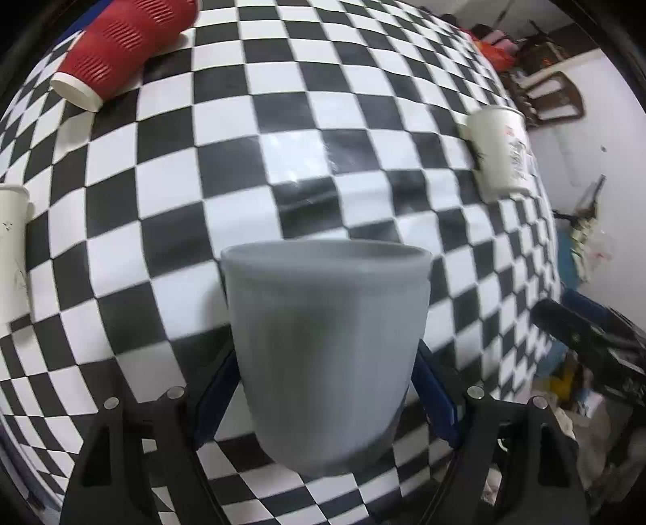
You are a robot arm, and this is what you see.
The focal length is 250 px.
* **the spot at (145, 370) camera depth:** 11.6cm
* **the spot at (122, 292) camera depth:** 11.2cm
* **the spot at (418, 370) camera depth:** 8.9cm
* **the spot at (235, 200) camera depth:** 13.7cm
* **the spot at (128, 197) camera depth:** 11.2cm
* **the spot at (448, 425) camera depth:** 6.4cm
